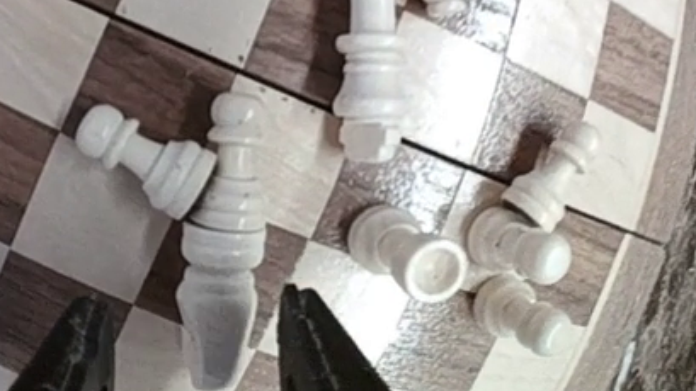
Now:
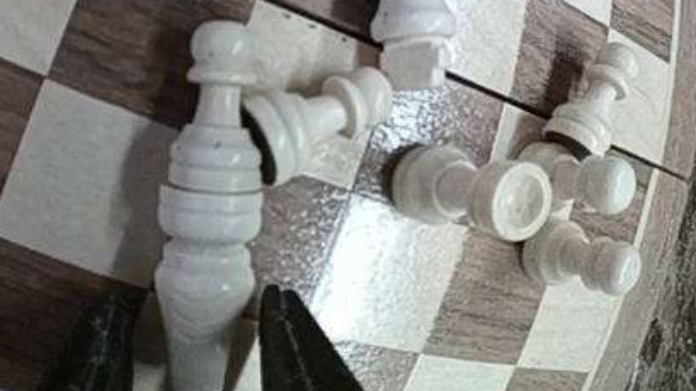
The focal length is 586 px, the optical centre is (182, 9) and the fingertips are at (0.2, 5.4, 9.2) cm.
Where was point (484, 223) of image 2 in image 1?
[402, 285]
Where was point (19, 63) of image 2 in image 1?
[39, 119]
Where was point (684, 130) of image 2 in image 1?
[665, 197]
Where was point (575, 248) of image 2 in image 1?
[518, 307]
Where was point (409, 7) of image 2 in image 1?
[362, 93]
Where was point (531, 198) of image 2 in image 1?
[448, 268]
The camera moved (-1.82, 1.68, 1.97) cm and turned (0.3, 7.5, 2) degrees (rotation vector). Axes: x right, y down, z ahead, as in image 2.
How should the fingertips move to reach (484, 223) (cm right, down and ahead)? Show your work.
Match in image 1: (402, 285)
Lens distortion: large, but it mostly cancels out here
With the camera's turn undone = (402, 285) rotated by (-0.3, -7.5, -2) degrees = (328, 271)
Disparity in x = 328 - 484 = -156 px
Pixels from centre = 328 - 182 = 146 px
Depth = (focal length * move right - pixels from centre * move ahead) / disparity = (586 * (-1.82) - 146 * 1.97) / (-156) = (-1066.52 - 287.62) / (-156) = -1354.14 / (-156) = 8.7 cm
Right of the camera: about 5.2 cm
Down from the camera: about 3.7 cm
From the fingertips = (right, down, depth) - fingertips = (5.2, 3.7, 8.7) - (0.2, 5.4, 9.2) = (5.0, -1.7, -0.5) cm
Would closing now pinch that exact spot? maybe
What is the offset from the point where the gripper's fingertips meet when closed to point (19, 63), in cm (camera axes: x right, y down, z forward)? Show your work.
Match in image 1: (39, 119)
Lens distortion: small
With the camera's turn undone = (39, 119) rotated by (-0.3, -7.5, -2) degrees = (-41, 133)
Disparity in y = 133 - 63 = 70 px
Pixels from centre = 133 - 9 = 124 px
Depth = (focal length * move down - pixels from centre * move ahead) / disparity = (586 * 1.68 - 124 * 1.97) / 70 = (984.48 - 244.28) / 70 = 740.2 / 70 = 10.6 cm
Right of the camera = (x - centre x) * depth / focal length = (19 - 182) * 10.6 / 586 = -2.9 cm
Down from the camera = (y - centre y) * depth / focal length = (63 - 9) * 10.6 / 586 = 1.0 cm
From the fingertips = (right, down, depth) - fingertips = (-2.9, 1.0, 10.6) - (0.2, 5.4, 9.2) = (-3.1, -4.4, 1.4) cm
Would closing now pinch that exact spot? no
